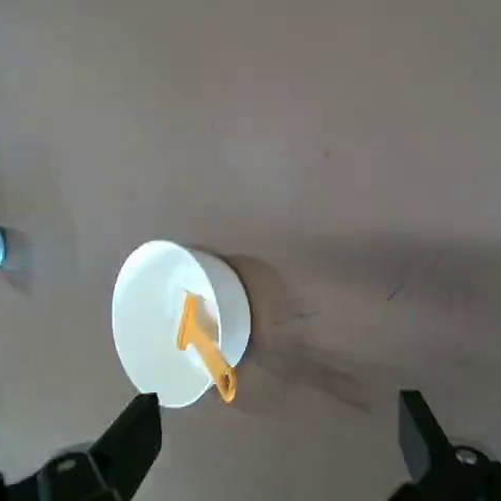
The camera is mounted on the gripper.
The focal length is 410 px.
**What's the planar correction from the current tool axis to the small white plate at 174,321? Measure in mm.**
Left by 99 mm; down by 23 mm.

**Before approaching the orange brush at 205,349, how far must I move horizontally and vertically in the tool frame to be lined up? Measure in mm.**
Left by 60 mm; down by 25 mm.

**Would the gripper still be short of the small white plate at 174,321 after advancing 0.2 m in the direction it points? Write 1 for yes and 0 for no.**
0

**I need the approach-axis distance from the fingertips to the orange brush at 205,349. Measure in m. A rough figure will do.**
0.12 m.

